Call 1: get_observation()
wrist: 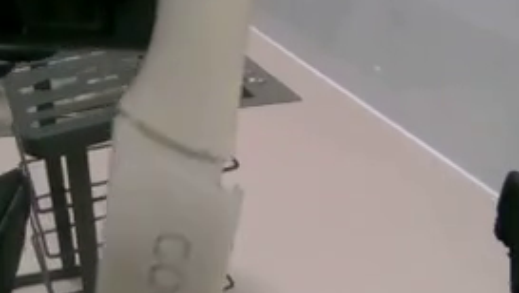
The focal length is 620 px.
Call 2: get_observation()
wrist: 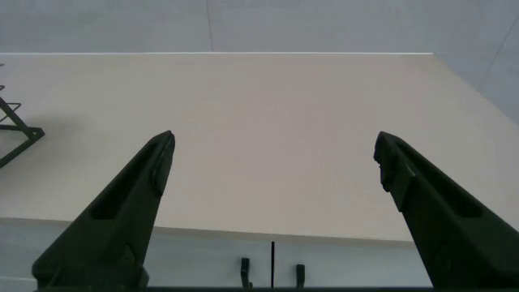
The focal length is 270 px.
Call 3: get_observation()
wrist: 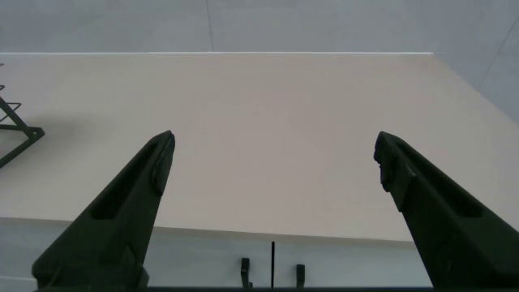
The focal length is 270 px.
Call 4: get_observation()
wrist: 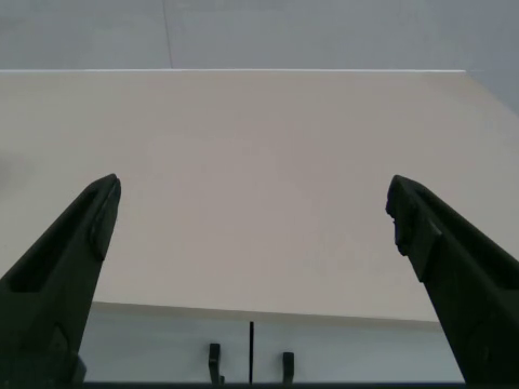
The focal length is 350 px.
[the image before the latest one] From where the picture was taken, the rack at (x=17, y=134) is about 47.7 centimeters away.
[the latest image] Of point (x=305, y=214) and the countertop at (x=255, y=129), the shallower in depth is point (x=305, y=214).
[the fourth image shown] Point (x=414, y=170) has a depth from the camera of 48.4 centimeters.
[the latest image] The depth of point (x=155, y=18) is 71.8 centimeters.
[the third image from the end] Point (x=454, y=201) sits 8.2 centimeters from the camera.
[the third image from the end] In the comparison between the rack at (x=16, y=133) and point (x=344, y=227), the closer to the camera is point (x=344, y=227).
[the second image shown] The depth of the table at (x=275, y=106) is 52.2 centimeters.
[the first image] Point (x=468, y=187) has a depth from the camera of 66.2 centimeters.
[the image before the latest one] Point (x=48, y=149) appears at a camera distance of 45.3 centimeters.
